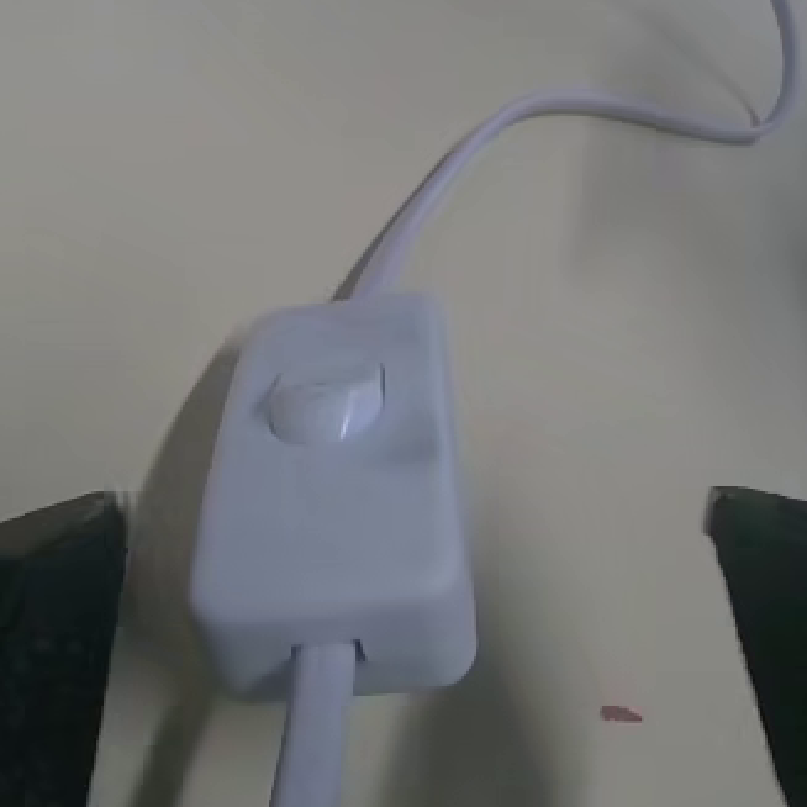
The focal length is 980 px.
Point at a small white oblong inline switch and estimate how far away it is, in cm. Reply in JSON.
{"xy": [322, 405], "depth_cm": 10.2}
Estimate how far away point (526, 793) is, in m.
0.11
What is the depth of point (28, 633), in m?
0.07
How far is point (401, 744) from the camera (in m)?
0.11
